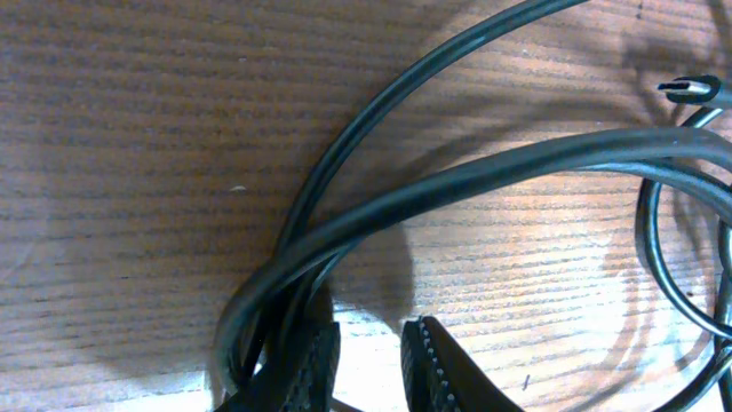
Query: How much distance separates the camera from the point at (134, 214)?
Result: 7.7 centimetres
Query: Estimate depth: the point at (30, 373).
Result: 7.8 centimetres
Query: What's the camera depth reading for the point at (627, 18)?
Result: 10.3 centimetres
